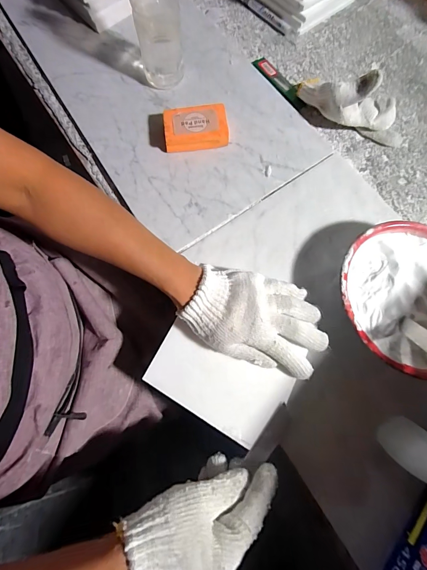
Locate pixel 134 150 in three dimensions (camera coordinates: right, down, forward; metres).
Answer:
(-0.120, -0.209, 0.417)

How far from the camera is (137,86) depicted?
16.95 inches

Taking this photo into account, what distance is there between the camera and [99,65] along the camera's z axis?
431 mm

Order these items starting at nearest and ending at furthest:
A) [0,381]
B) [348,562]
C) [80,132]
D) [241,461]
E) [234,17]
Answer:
[0,381], [241,461], [80,132], [234,17], [348,562]

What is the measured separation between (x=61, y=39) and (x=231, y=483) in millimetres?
679

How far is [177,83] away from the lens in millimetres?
432

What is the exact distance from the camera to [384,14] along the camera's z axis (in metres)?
0.483

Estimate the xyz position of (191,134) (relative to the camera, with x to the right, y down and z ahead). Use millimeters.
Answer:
(-32, -221, 394)

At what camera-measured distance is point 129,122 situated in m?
0.421

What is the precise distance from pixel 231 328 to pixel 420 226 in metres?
0.258

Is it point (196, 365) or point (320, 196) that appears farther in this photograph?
point (320, 196)

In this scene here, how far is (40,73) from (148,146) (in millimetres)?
245

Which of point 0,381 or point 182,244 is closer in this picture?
point 0,381

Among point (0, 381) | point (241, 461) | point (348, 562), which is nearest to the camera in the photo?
point (0, 381)

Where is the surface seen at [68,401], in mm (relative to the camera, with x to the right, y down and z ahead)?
(-181, 132, 407)

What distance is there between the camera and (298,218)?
415mm

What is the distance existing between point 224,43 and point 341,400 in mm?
566

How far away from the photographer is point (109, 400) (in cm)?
42.9

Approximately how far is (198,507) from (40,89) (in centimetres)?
59.4

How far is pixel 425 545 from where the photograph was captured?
348 mm

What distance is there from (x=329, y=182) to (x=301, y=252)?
11.7 centimetres

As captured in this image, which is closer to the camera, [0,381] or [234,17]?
[0,381]

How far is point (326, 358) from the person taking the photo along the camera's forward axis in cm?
39.8
